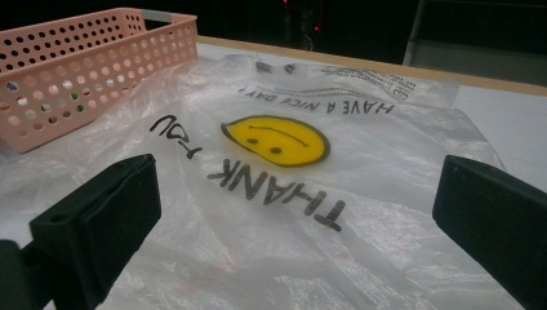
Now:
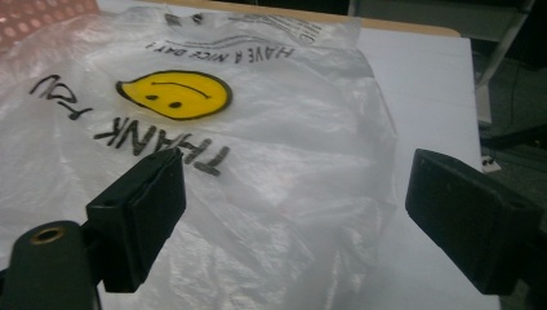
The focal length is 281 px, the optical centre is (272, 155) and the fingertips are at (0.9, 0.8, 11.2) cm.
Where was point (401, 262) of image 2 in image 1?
out of view
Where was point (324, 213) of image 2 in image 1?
[459, 286]
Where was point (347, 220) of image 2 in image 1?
[491, 298]
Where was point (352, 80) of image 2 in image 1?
[463, 143]
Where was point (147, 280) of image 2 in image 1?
out of view
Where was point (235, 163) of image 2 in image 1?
[353, 219]
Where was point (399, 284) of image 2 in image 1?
out of view
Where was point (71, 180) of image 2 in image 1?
[201, 220]
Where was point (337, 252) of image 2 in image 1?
out of view
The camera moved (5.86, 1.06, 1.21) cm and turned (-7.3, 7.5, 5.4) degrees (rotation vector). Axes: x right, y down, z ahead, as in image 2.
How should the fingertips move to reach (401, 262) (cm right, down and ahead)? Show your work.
Match in image 1: out of view, so can't triangulate
Depth ≈ 14.7 cm
Right of the camera = (x − centre x) × depth ÷ focal length = (401 − 272) × 14.7 ÷ 281 = 6.7 cm
Down from the camera = (y − centre y) × depth ÷ focal length = (262 − 155) × 14.7 ÷ 281 = 5.6 cm
Offset = (right, down, depth) − fingertips = (6.7, 5.6, 14.7) − (0.9, 0.8, 11.2) = (5.8, 4.8, 3.5) cm
Between the fingers? no
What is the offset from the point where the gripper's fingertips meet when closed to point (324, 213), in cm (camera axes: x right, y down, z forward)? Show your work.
Match in image 1: (459, 286)
Lens distortion: small
Corrected for the turn = (459, 286) rotated by (7.3, -7.5, -5.4) degrees = (412, 223)
Parallax in x = 412 − 324 = 88 px
Pixels from centre = 412 − 272 = 140 px
Depth = (focal length × move right − pixels from centre × move ahead) ÷ parallax = (281 × 5.86 − 140 × 1.21) ÷ 88 = (1646.66 − 169.4) ÷ 88 = 1477.26 ÷ 88 = 16.8 cm
Right of the camera = (x − centre x) × depth ÷ focal length = (324 − 272) × 16.8 ÷ 281 = 3.1 cm
Down from the camera = (y − centre y) × depth ÷ focal length = (213 − 155) × 16.8 ÷ 281 = 3.5 cm
Offset = (right, down, depth) − fingertips = (3.1, 3.5, 16.8) − (0.9, 0.8, 11.2) = (2.2, 2.7, 5.6) cm
Between the fingers? no
